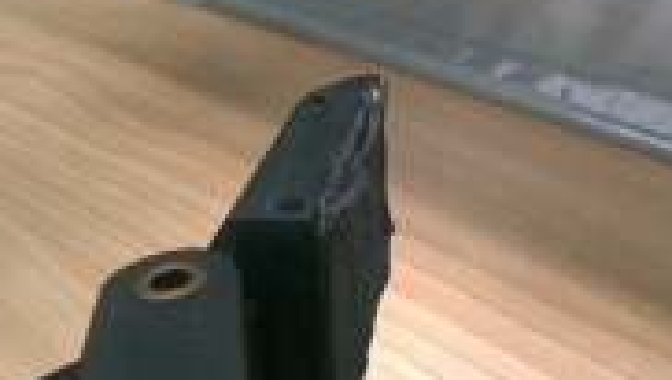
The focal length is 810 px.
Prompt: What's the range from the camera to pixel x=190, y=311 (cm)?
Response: 6.8

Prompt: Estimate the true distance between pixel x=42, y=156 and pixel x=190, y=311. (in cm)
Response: 35.5

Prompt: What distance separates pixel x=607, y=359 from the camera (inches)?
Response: 9.2

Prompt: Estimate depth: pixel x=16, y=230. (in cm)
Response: 36.8

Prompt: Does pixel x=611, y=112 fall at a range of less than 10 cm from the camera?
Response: no

